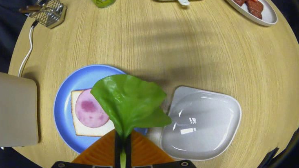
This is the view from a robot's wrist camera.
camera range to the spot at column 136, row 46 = 26.9 centimeters
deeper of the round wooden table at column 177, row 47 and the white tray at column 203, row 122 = The round wooden table
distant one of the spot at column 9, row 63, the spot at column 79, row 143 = The spot at column 9, row 63
